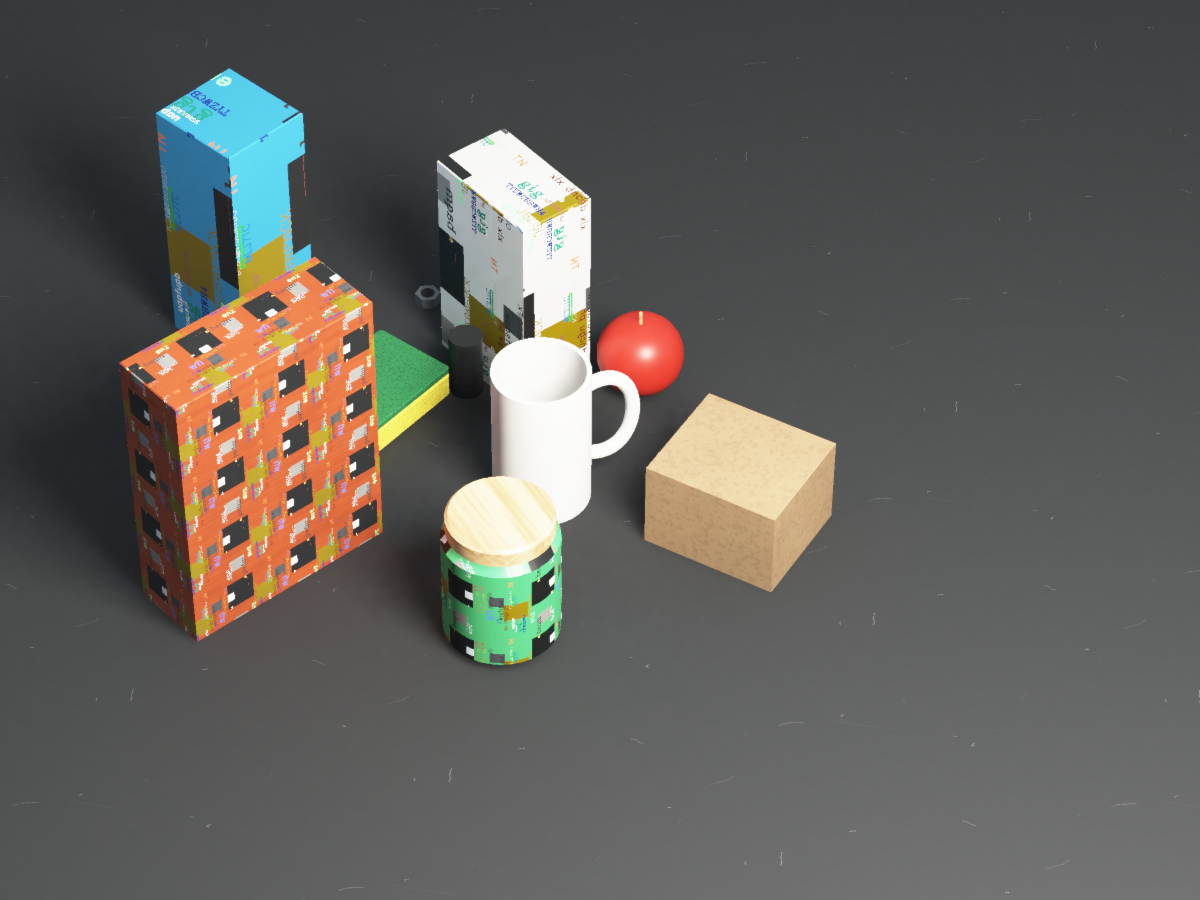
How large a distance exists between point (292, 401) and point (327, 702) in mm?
200

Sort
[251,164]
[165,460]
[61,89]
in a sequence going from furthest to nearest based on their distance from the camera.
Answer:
1. [61,89]
2. [251,164]
3. [165,460]

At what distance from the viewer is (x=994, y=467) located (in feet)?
8.86

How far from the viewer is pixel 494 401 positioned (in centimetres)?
260.4

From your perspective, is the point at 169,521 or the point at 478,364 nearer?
the point at 169,521

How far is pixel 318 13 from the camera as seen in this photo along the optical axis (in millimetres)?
3078

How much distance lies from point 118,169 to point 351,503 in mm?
456

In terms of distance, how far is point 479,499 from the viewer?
2.52 m

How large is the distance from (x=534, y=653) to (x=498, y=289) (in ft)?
0.92

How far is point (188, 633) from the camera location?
2577mm

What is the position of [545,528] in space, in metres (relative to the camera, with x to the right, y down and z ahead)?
(-0.035, 0.051, 2.501)

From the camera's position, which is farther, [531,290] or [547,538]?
[531,290]

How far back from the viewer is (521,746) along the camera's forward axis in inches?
98.70

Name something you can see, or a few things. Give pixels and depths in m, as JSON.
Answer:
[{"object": "cylinder", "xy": [466, 361], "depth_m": 2.724}, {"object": "box", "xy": [512, 247], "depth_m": 2.640}]

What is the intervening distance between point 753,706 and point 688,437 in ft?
0.66

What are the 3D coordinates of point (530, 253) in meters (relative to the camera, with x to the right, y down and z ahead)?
(-0.047, -0.134, 2.637)

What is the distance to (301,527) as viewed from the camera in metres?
2.58

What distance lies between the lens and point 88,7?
3082 millimetres
